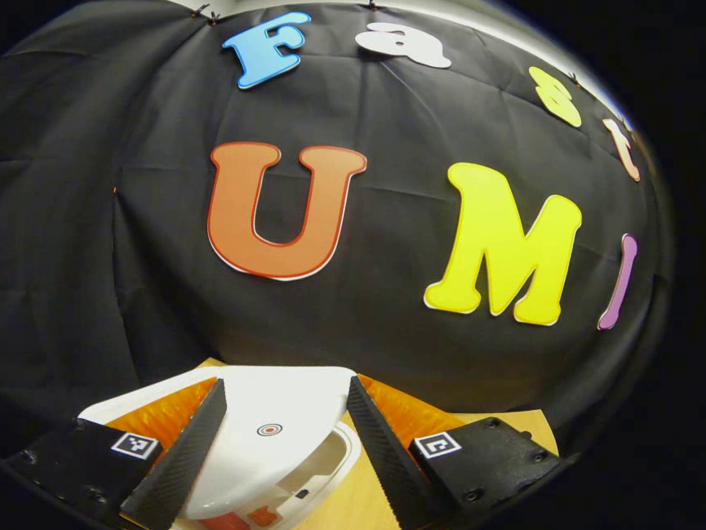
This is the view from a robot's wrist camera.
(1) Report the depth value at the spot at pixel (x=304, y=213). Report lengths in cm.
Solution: 43.8 cm.
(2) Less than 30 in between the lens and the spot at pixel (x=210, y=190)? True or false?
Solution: True.
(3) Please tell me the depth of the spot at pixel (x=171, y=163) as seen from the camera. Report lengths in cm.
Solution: 41.6 cm.
